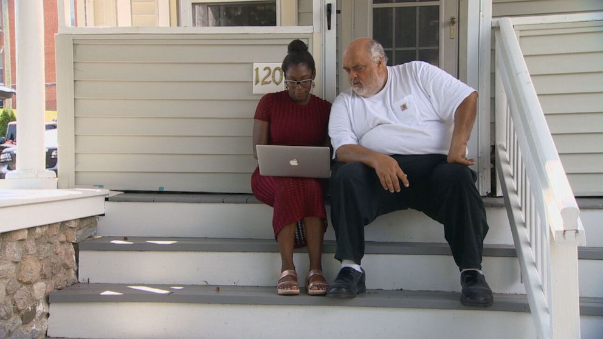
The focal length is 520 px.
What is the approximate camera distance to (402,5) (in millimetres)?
4012

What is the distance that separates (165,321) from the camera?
2.25 metres

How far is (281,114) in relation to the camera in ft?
8.74

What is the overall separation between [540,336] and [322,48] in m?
1.78

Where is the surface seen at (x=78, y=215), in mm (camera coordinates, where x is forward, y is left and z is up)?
(2609, 1108, -231)

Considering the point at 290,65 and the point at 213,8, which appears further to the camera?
the point at 213,8

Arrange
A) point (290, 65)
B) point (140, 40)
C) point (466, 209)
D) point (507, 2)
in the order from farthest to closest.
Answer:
point (507, 2)
point (140, 40)
point (290, 65)
point (466, 209)

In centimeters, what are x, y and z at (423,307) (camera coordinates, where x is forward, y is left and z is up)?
(211, -49, -56)

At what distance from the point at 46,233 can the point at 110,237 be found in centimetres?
38

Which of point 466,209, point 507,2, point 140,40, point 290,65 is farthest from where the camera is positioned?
point 507,2

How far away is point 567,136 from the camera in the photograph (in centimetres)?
275

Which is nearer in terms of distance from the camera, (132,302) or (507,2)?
(132,302)

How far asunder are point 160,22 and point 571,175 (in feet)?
11.7

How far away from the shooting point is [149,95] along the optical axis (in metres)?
3.01

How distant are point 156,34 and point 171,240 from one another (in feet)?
3.93

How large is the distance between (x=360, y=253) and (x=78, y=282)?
54.8 inches

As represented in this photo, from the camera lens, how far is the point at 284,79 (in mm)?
2686

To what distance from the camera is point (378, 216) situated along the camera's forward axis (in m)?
2.47

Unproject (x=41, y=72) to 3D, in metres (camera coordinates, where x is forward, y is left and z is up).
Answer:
(3.13, 1.55, 0.58)

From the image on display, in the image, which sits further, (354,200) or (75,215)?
(75,215)

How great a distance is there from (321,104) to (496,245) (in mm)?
1090

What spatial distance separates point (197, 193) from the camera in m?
3.02

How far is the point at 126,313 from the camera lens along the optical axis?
229cm
